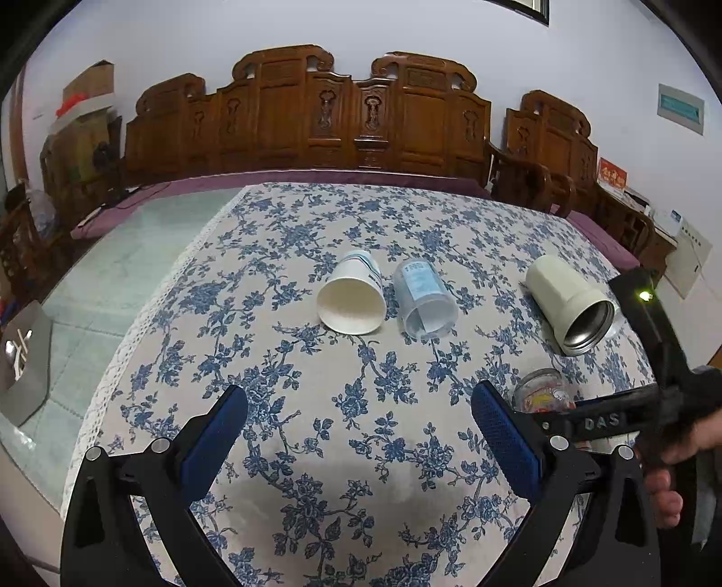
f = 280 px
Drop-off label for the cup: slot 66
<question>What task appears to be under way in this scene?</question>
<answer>Someone seems to be using a hand-held gripper to handle cups and containers lying on a table.</answer>
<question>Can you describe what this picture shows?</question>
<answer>A black gripper with blue pads reaches over a table with a blue floral cloth, where cups and containers lie in front of carved wooden seating.</answer>
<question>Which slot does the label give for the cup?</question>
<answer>Slot 66</answer>
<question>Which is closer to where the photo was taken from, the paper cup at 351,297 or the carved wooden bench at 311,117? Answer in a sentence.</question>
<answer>The paper cup is the nearer one.</answer>
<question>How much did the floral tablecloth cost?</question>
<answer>The photo doesn't show what the tablecloth cost, so I can't tell.</answer>
